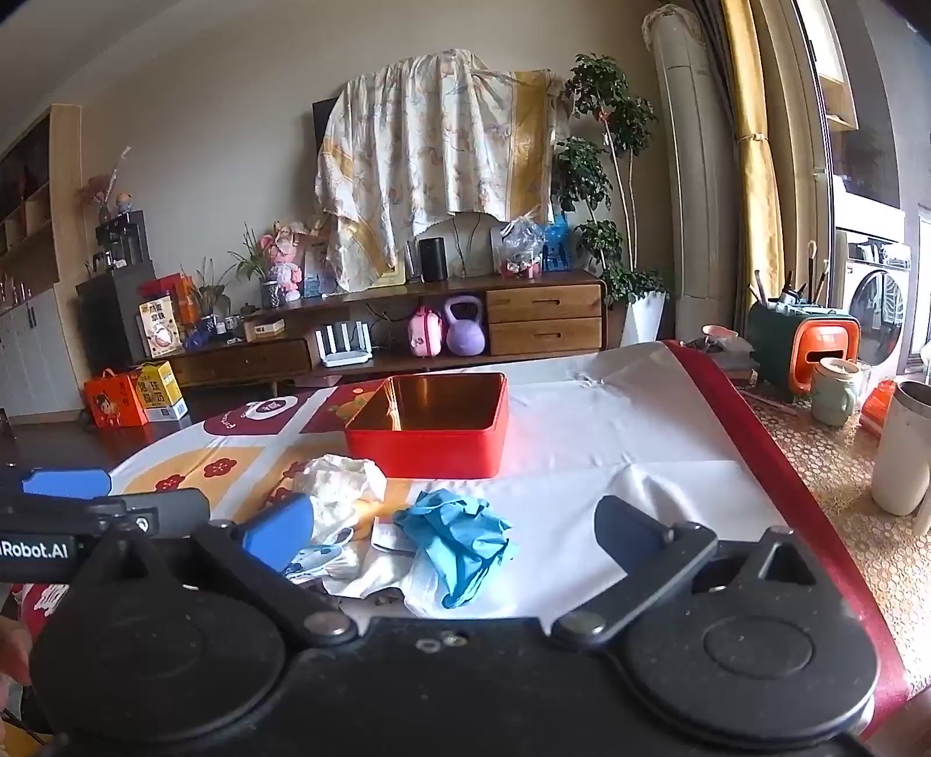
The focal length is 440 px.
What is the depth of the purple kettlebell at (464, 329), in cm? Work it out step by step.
Physical size ≈ 26.7 cm
Edge pixels: (462, 295), (466, 356)
Size in the image = √((466 − 462)² + (356 − 295)²) = 61 px
Distance from the camera = focal length × physical size / size in the image = 440 × 26.7 / 61 = 192.6 cm
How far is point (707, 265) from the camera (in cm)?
158.2
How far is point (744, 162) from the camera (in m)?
1.25
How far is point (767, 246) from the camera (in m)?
1.32
